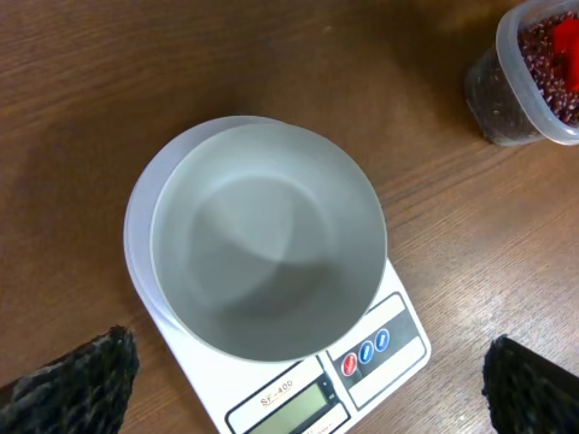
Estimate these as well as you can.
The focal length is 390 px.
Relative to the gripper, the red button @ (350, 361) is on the right.
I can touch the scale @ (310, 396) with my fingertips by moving zero centimetres to the left, fourteen centimetres down and eleven centimetres forward.
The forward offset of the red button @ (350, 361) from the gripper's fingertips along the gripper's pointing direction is twelve centimetres.
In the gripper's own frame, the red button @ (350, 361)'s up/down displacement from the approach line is thirteen centimetres down.
